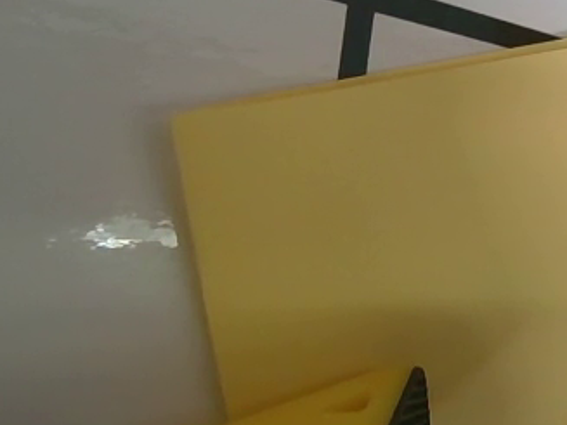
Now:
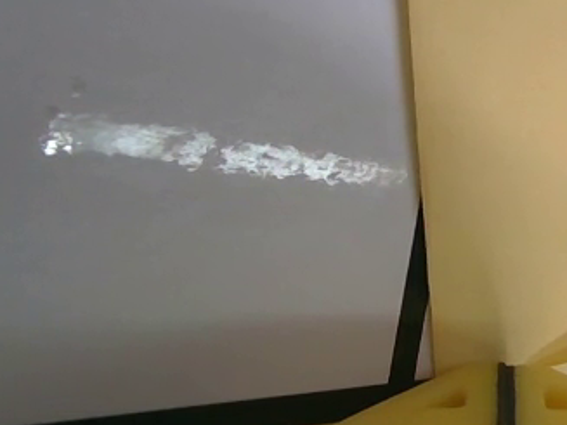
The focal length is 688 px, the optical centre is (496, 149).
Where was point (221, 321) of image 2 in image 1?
out of view
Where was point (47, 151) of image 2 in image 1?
out of view
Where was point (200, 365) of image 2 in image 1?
out of view
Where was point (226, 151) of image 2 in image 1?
out of view
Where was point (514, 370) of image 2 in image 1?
on the gripper
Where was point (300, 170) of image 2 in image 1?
out of view
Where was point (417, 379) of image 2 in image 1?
on the gripper
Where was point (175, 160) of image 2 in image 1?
out of view
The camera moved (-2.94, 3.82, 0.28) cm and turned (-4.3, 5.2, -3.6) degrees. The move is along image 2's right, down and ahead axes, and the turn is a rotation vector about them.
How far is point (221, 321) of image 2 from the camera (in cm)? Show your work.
Same point in image 1: out of view, so can't triangulate
Estimated depth ≈ 7.0 cm
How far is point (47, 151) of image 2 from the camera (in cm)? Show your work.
Same point in image 1: out of view, so can't triangulate
Estimated depth ≈ 5.8 cm
